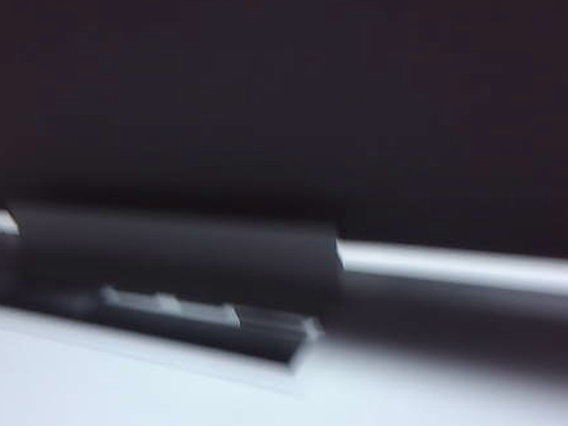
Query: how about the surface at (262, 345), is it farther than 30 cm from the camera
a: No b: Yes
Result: b
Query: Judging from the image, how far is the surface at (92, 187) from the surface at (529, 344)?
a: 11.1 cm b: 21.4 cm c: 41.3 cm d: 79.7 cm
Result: c
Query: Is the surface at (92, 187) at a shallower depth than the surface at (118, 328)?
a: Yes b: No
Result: b
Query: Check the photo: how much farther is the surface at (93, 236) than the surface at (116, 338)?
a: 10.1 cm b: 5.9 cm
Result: a
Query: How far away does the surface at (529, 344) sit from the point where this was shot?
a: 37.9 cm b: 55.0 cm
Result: a
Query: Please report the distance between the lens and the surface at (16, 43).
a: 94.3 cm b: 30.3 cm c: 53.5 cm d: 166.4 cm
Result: c
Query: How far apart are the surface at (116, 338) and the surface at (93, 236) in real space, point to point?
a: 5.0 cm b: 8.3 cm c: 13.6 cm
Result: c
